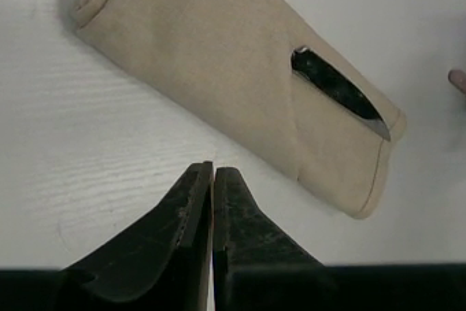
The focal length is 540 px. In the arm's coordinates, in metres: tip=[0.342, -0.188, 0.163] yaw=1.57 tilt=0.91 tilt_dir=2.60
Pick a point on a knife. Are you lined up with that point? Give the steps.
Knife: at (307, 63)
Where the gripper would land if lowered straight down: (59, 113)
Offset right in the picture ≈ 0.148 m
Offset up in the picture ≈ 0.022 m
Picture right, in the arm's axes = (cos(yaw), sin(yaw)) = (cos(1.57), sin(1.57)) = (0.001, 1.000)
Picture up, in the arm's axes = (-sin(yaw), cos(yaw)) = (-1.000, 0.001)
Move = offset right × picture right + offset up × picture up = 0.148 × (0.001, 1.000) + 0.022 × (-1.000, 0.001) = (-0.022, 0.148) m
Goal = tip + move = (0.342, -0.188) + (-0.022, 0.148) = (0.320, -0.040) m
Length of the move = √((-0.022)² + 0.148²) = 0.150 m
Lined up (within 0.02 m)? 0.150 ≥ 0.02, so no
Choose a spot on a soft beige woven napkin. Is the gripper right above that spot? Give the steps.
Soft beige woven napkin: at (173, 6)
Where the gripper would land if lowered straight down: (59, 113)
Offset right in the picture ≈ 0.052 m
Offset up in the picture ≈ 0.054 m
Picture right, in the arm's axes = (cos(yaw), sin(yaw)) = (cos(1.57), sin(1.57)) = (0.001, 1.000)
Picture up, in the arm's axes = (-sin(yaw), cos(yaw)) = (-1.000, 0.001)
Move = offset right × picture right + offset up × picture up = 0.052 × (0.001, 1.000) + 0.054 × (-1.000, 0.001) = (-0.054, 0.052) m
Goal = tip + move = (0.342, -0.188) + (-0.054, 0.052) = (0.288, -0.136) m
Length of the move = √((-0.054)² + 0.052²) = 0.075 m
Lined up (within 0.02 m)? 0.075 ≥ 0.02, so no
